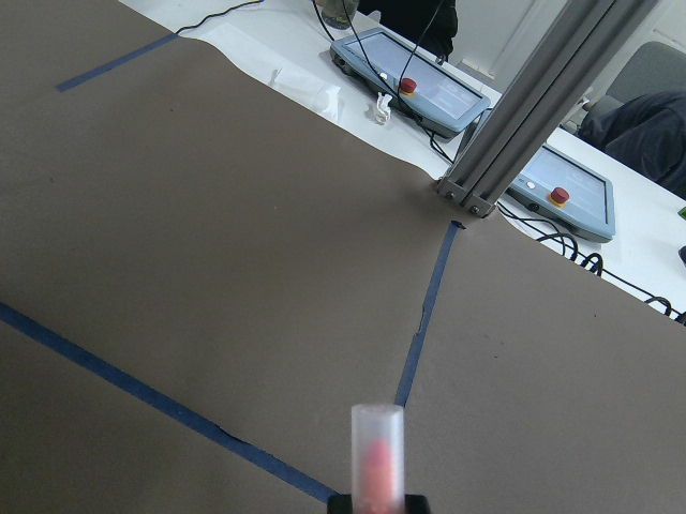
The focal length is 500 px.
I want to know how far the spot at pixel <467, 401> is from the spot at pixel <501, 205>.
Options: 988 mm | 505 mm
505 mm

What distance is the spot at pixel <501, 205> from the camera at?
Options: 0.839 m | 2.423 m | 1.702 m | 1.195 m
0.839 m

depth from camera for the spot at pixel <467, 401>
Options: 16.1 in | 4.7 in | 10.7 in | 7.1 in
16.1 in

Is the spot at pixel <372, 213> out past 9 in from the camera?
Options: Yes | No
Yes

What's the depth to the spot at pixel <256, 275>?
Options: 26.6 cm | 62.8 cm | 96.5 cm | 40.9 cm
40.9 cm

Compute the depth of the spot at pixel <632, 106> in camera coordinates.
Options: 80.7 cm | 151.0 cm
151.0 cm

